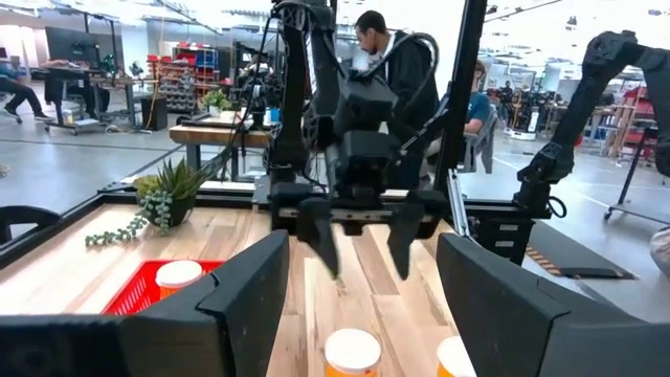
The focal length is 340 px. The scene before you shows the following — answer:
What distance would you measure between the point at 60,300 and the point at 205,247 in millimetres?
198

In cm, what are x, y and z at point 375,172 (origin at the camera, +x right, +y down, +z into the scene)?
(4.0, -2.1, 36.2)

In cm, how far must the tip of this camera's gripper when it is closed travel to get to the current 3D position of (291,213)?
25.6

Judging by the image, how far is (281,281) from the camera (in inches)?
3.97

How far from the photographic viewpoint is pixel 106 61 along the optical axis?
175.67 inches

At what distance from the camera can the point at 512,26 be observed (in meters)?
4.42

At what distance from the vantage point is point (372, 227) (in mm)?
691

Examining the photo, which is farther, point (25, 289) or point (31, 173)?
point (31, 173)

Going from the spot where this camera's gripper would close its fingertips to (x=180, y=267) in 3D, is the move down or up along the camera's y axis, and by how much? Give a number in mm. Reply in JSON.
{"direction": "down", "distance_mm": 64}

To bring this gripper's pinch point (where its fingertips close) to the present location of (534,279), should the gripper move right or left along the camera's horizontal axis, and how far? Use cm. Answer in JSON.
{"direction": "right", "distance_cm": 3.3}

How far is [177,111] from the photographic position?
4.36 meters

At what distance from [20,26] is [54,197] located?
312.7cm

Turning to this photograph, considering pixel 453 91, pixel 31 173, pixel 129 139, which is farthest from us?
pixel 129 139

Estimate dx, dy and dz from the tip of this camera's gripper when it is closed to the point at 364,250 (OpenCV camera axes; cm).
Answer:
(3.7, 8.4, 48.2)

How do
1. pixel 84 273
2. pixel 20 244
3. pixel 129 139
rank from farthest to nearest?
pixel 129 139, pixel 20 244, pixel 84 273

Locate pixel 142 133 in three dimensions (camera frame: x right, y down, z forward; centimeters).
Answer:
(-297.4, -89.1, 514.7)

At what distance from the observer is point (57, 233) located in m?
0.56

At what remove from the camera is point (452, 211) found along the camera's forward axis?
75.4cm

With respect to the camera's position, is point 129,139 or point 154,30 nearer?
point 154,30

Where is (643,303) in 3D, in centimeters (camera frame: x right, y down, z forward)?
(203.8, 74.2, 223.7)

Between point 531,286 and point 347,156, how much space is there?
0.29 meters

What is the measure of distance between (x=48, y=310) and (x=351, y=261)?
1.292 ft

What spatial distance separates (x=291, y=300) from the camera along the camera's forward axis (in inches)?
17.50

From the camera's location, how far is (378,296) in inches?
18.29

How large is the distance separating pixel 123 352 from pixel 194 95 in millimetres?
4743

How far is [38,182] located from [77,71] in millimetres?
2229

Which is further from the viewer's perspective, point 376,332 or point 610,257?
point 610,257
